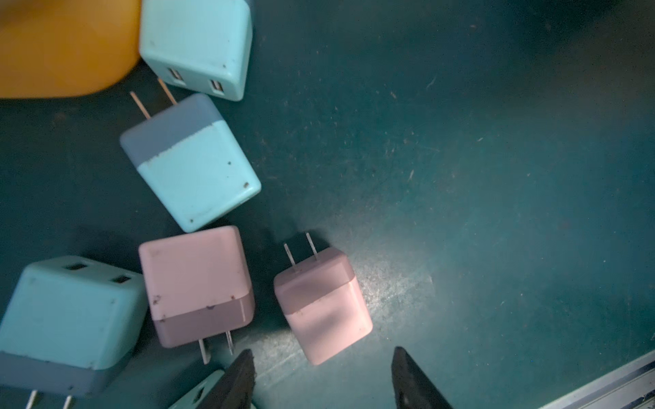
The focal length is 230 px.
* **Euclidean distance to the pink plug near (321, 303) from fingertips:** 2.1 cm
